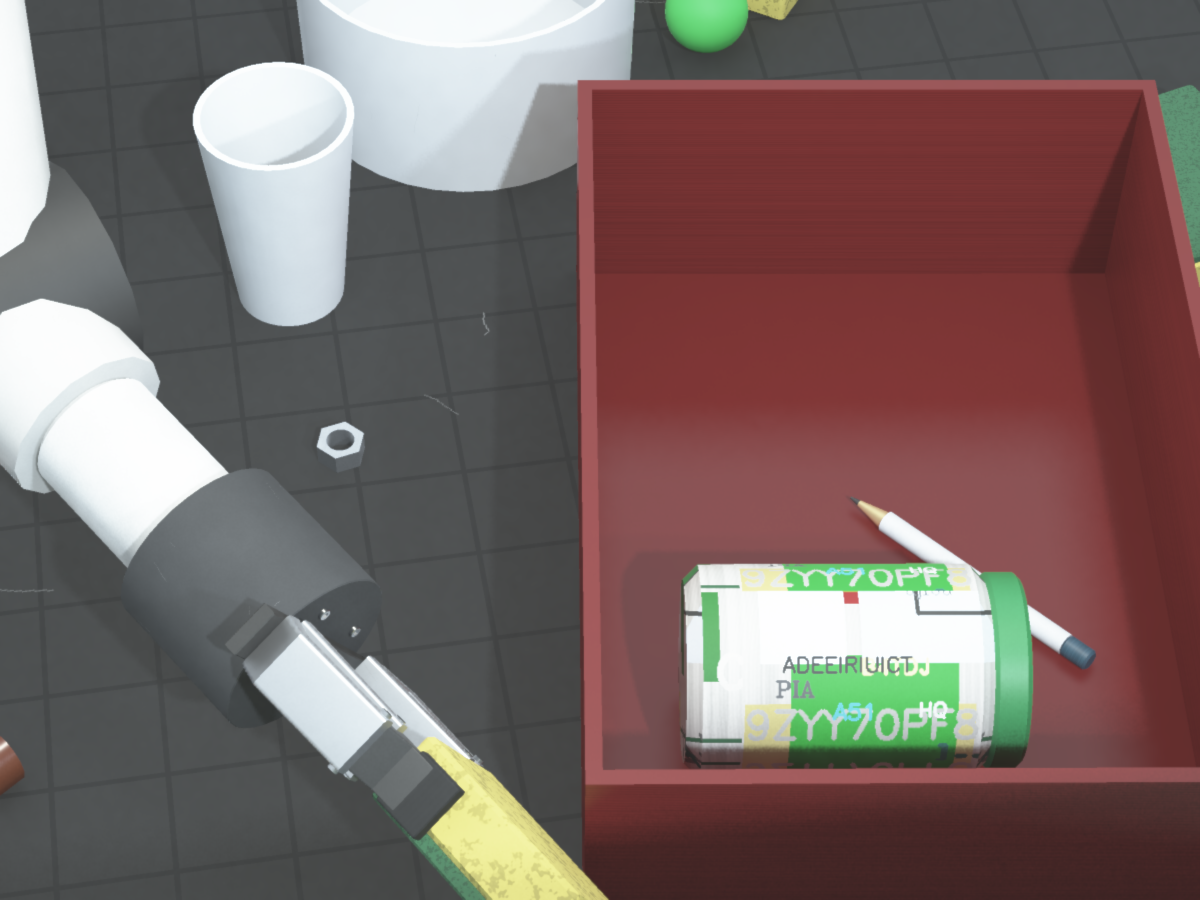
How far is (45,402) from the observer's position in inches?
41.56

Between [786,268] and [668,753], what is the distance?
286 mm

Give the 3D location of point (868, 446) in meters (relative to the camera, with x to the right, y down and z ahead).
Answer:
(0.122, -0.002, 1.265)

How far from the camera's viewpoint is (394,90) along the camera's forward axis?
4.374 ft

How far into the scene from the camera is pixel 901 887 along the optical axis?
105.6 centimetres

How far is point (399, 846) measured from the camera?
1.125 metres

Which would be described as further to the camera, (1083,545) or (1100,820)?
(1083,545)

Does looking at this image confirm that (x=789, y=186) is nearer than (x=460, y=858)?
No

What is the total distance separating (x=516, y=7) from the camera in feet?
4.800

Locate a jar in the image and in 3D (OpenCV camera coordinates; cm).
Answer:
[853,667], at (9.9, 8.5, 108.6)

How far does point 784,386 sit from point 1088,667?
0.202m

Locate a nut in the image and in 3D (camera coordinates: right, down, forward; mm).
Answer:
(337, 438), at (-119, -5, 1263)

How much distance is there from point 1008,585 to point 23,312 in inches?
15.77

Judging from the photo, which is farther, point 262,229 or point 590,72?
point 590,72

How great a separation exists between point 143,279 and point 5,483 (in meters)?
0.137

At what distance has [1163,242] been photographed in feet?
3.972

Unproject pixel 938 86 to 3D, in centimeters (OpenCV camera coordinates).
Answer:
(15.2, -16.3, 125.2)

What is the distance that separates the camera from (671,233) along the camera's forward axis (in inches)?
51.81

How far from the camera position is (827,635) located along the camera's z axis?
108.9 cm
